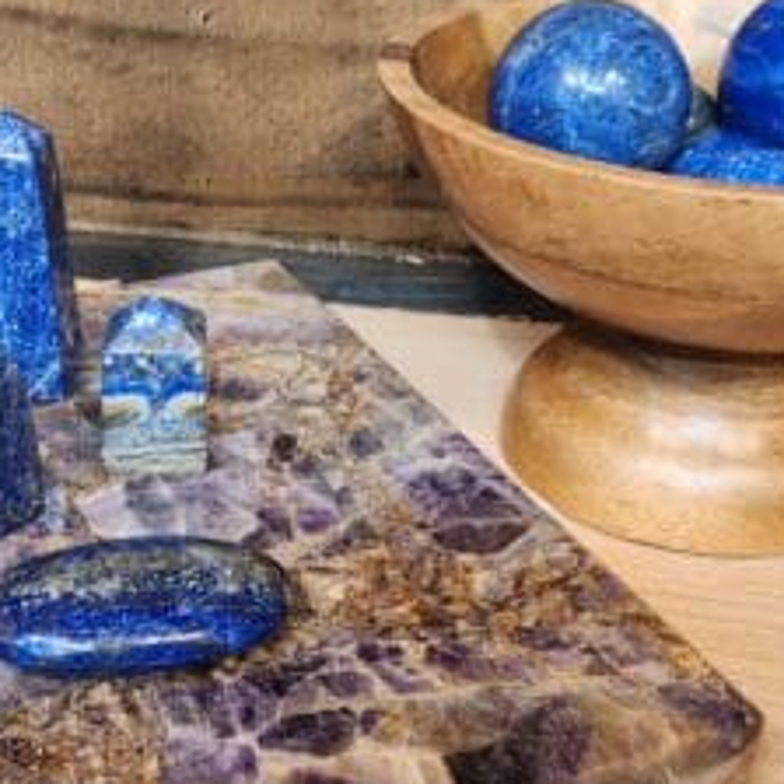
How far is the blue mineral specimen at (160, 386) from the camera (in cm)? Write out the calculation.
Edges: (153, 295), (153, 475)
True size ~ 7.8 cm
Size in the image = 475 - 295 = 180 px
Focal length ~ 1460 px
Distance = focal length * true size / size in the image = 1460 * 7.8 / 180 = 63.3 cm
